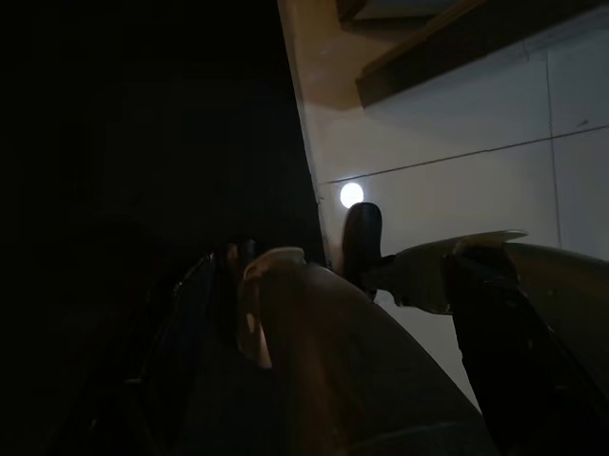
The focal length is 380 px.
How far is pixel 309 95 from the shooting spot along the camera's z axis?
611mm

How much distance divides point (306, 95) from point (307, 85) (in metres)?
0.02

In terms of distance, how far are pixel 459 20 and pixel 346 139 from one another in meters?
0.27

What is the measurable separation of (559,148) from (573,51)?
20.3 centimetres

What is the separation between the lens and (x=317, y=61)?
23.95 inches

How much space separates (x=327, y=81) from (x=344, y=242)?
26.9 cm

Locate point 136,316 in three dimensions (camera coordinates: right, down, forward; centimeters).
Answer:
(-3.5, 1.8, 7.8)

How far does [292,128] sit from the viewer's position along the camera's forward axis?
60.3 centimetres

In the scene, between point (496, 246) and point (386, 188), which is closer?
point (496, 246)

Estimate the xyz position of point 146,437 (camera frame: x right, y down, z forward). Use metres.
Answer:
(-0.028, 0.036, 0.065)

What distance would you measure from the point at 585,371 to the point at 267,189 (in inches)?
21.51

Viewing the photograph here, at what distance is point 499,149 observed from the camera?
73.9cm

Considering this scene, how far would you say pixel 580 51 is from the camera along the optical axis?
2.598 feet

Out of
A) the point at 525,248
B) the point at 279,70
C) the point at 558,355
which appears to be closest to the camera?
the point at 558,355

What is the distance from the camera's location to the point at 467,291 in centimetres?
9.5

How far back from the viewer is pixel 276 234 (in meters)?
0.60

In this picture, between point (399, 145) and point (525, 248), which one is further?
point (399, 145)

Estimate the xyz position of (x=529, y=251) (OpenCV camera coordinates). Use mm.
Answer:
(163, 16, 274)

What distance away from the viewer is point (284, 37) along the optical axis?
58.4cm

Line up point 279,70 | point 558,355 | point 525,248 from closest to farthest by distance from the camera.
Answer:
point 558,355
point 525,248
point 279,70

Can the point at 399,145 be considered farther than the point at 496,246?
Yes

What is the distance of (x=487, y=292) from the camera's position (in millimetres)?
86

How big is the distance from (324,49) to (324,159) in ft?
0.58
